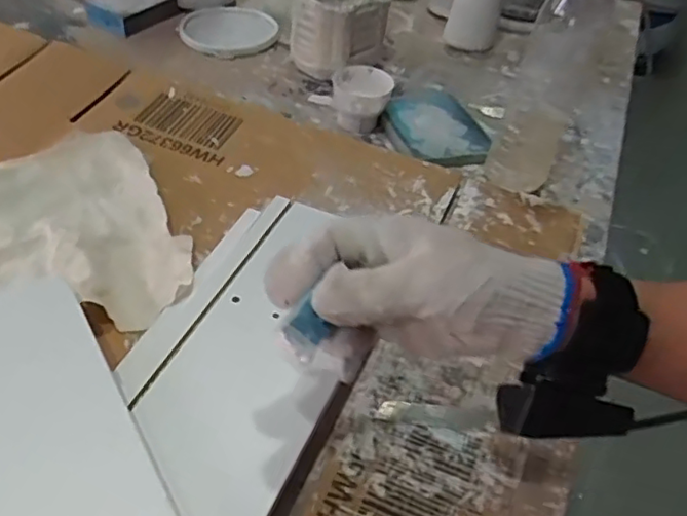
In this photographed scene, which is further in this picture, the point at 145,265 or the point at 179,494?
the point at 145,265

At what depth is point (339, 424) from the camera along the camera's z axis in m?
0.426

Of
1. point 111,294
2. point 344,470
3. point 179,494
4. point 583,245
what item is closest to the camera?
point 179,494

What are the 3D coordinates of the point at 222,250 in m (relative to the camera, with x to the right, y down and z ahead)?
(-0.097, -0.005, 0.499)

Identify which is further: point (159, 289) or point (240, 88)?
point (240, 88)

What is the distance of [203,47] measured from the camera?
2.620ft

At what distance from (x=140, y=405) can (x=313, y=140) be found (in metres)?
0.372

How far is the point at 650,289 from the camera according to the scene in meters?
0.370

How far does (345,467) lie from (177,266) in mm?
202

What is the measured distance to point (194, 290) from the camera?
45.7cm

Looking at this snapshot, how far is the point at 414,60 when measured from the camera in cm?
86.0

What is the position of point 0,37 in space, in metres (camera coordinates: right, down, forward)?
(-0.398, -0.253, 0.723)

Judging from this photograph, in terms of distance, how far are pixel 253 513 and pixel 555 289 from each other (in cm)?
19.9

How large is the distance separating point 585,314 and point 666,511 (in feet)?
3.465

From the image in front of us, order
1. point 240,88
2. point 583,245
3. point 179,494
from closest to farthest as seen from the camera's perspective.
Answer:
point 179,494 < point 583,245 < point 240,88

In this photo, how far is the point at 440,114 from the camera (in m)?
0.739

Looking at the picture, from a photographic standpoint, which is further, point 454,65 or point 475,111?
point 454,65

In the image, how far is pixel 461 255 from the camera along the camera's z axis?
33.6 centimetres

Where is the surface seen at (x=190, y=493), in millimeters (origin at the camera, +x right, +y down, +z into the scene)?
(-84, 129, 328)

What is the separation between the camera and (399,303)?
0.322 metres

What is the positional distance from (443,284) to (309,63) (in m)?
0.516

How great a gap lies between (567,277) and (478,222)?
25.5 centimetres

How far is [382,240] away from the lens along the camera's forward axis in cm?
34.3
